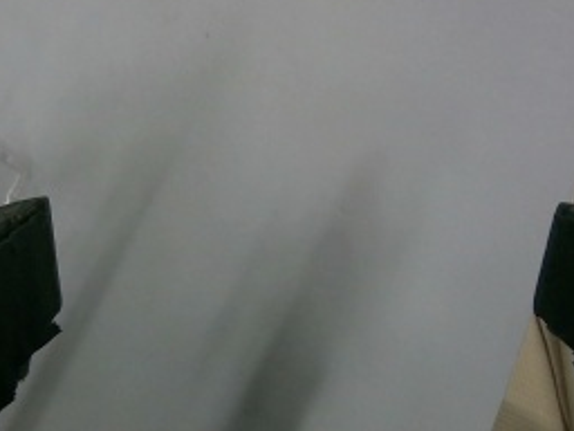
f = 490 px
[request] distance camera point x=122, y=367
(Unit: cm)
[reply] 15.5 centimetres
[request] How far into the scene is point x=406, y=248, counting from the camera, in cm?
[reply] 17.6 centimetres
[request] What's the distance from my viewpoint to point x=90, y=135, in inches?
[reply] 6.6 inches
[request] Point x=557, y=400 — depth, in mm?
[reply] 176 millimetres
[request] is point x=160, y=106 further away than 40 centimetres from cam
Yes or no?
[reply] no
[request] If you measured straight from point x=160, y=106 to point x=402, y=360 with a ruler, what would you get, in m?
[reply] 0.122 metres
